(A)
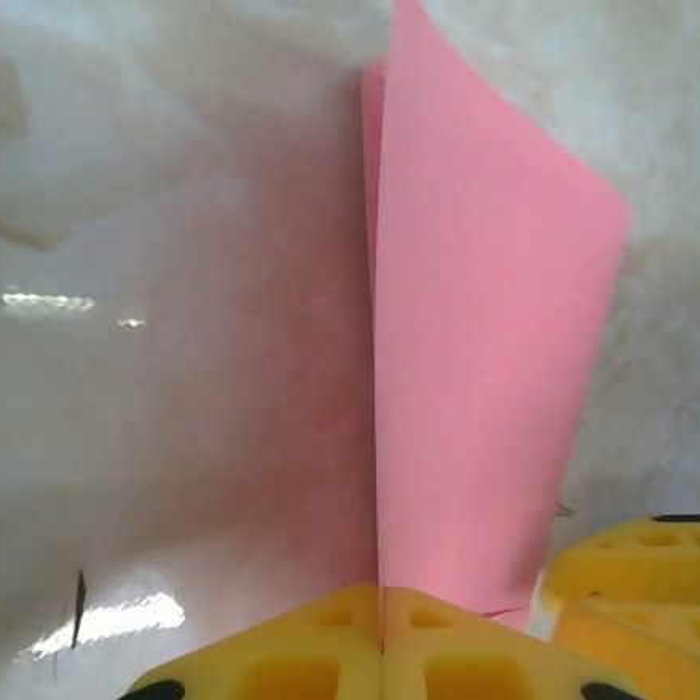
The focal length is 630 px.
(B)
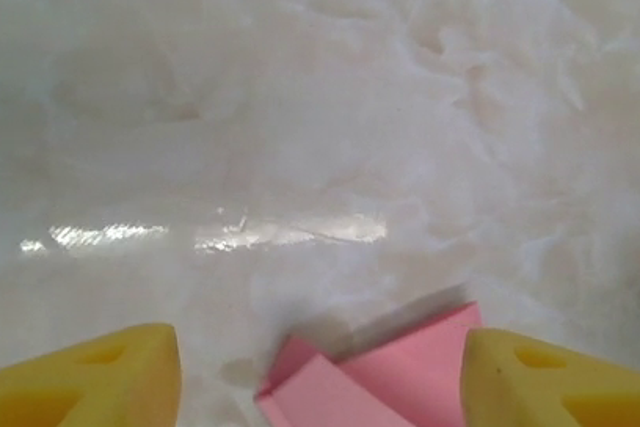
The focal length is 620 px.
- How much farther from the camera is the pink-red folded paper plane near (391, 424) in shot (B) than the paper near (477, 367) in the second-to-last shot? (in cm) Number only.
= 3.1
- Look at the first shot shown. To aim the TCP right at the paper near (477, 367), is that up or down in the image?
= up
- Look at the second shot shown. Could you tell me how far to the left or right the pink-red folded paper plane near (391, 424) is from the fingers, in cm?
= 2.0 right
